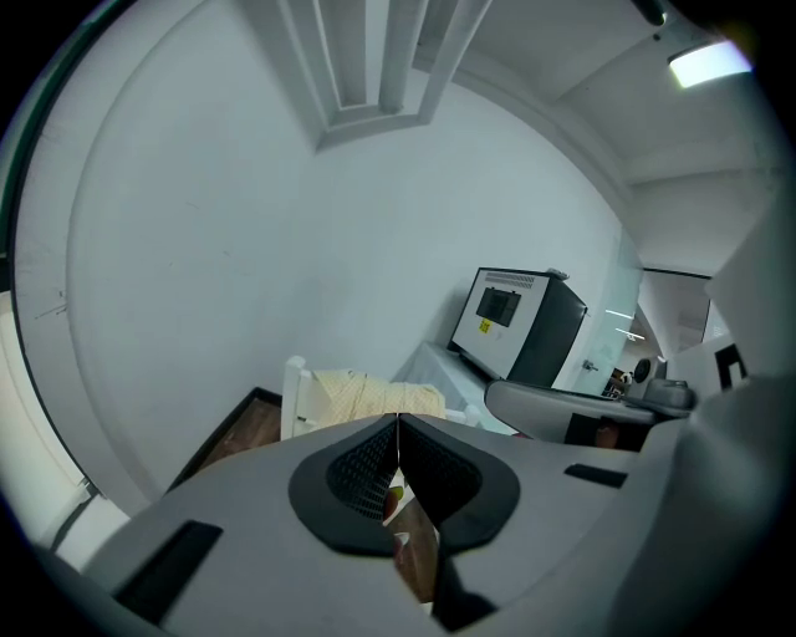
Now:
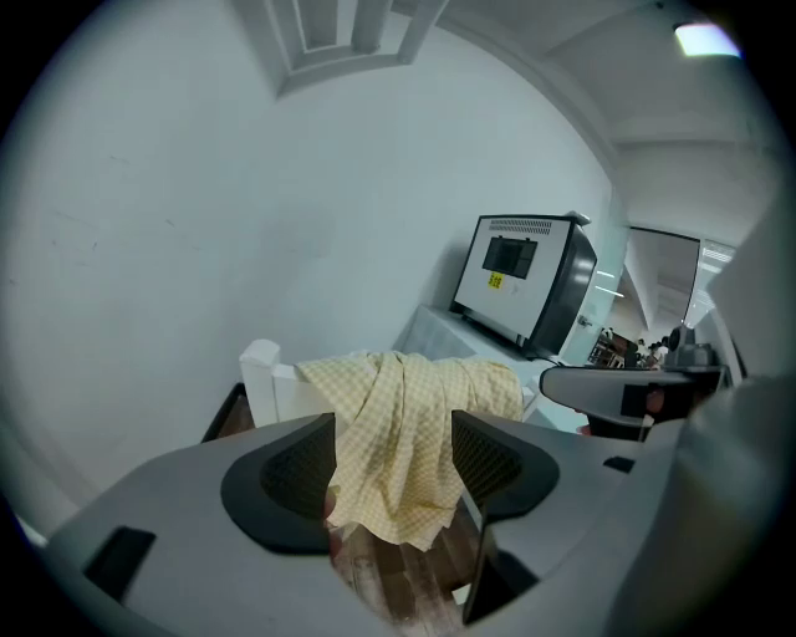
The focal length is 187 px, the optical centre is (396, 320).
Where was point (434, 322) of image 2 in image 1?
[431, 358]
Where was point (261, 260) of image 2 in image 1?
[293, 290]
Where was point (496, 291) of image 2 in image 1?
[485, 336]
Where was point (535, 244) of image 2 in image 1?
[519, 296]
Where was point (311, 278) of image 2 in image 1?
[332, 309]
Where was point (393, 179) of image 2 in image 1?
[407, 233]
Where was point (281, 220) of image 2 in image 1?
[313, 260]
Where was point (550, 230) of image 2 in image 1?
[532, 285]
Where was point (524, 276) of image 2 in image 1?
[507, 324]
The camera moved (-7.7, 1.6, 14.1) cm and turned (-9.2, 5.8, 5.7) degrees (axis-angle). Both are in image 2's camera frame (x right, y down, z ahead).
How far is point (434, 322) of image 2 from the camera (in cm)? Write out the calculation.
In image 1: (431, 358)
Lens distortion: small
With the camera's turn undone = (431, 358) rotated by (9.2, -5.8, -5.7) degrees = (413, 325)
Parallax in x = 413 − 434 = -21 px
Pixels from centre = 413 − 396 = 17 px
Depth = (focal length × move right − pixels from centre × move ahead) / parallax = (187 × (-7.7) − 17 × 14.1) / (-21) = (-1439.9 − 239.7) / (-21) = -1679.6 / (-21) = 80.0 cm
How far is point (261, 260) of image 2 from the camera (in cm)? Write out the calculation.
In image 1: (293, 290)
Lens distortion: too large to triangulate
Depth by eye ≈ 70.6 cm
